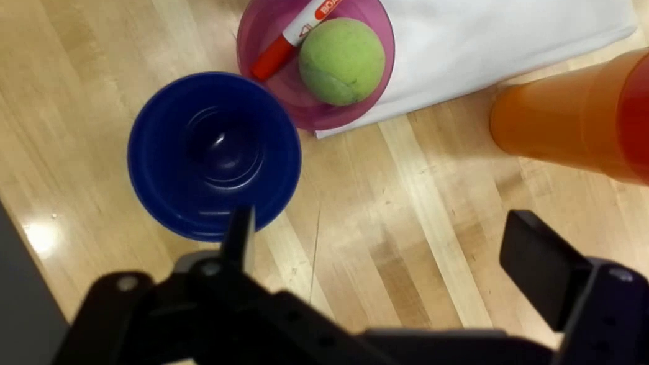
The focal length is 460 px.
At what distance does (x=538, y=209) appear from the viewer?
44.1 cm

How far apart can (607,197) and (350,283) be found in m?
0.260

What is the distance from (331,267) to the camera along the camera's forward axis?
0.413 metres

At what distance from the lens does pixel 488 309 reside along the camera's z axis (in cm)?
44.4

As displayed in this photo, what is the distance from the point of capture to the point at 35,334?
37.8 centimetres

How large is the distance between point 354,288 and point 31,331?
0.282 metres

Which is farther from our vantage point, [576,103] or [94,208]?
[94,208]

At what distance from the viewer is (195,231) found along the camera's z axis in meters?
0.244

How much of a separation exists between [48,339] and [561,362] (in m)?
0.423

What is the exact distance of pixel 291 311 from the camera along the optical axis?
0.091 metres

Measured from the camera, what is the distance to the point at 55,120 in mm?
362

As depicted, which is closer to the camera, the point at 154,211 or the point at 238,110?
the point at 154,211

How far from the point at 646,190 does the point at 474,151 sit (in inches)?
7.14

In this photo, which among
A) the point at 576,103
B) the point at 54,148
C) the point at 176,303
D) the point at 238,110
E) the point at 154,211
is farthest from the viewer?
the point at 54,148

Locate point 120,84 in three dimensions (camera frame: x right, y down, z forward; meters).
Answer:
(-0.169, -0.081, 0.367)

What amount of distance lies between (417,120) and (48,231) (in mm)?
331

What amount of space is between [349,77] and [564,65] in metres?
0.226

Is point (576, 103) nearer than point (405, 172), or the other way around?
point (576, 103)

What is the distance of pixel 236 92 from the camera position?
24.7 centimetres

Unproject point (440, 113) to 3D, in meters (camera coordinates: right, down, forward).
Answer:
(0.103, -0.062, 0.414)

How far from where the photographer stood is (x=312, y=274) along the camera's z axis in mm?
411

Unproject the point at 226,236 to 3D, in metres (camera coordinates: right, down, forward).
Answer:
(-0.028, 0.016, 0.130)

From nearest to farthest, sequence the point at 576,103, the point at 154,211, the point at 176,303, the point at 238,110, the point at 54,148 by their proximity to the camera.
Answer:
the point at 176,303
the point at 154,211
the point at 238,110
the point at 576,103
the point at 54,148
